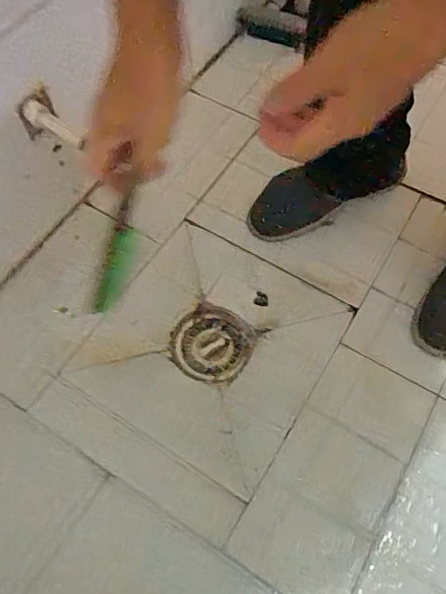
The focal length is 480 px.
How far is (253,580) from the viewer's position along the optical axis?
53.9cm

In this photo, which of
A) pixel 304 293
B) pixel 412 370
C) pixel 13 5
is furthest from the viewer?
pixel 304 293

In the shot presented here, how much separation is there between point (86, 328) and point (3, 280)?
0.152 meters

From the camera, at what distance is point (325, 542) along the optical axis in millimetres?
559

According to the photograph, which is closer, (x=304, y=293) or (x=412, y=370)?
(x=412, y=370)

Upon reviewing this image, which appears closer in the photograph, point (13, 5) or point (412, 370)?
point (13, 5)

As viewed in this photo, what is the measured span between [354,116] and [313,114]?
30mm

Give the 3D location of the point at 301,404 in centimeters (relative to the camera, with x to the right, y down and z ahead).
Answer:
(10.5, 14.2, 63.8)

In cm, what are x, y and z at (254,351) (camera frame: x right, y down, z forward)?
(4.5, 7.7, 68.2)

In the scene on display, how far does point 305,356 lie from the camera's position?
0.672m

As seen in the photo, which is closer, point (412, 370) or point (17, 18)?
point (17, 18)

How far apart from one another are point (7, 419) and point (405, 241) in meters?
0.663

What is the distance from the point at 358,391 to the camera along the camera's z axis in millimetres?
642

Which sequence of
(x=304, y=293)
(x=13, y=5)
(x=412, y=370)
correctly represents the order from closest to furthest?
1. (x=13, y=5)
2. (x=412, y=370)
3. (x=304, y=293)

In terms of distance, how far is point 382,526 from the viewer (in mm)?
562

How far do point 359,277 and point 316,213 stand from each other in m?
0.131

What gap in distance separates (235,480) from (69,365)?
27.4 centimetres

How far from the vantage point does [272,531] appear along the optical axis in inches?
22.18

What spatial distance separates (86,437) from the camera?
2.085 ft

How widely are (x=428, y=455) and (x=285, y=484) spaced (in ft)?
0.608

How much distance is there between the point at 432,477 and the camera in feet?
1.921

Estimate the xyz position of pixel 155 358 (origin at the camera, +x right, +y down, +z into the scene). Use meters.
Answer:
(-0.095, 0.086, 0.683)

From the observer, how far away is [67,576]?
0.568 meters
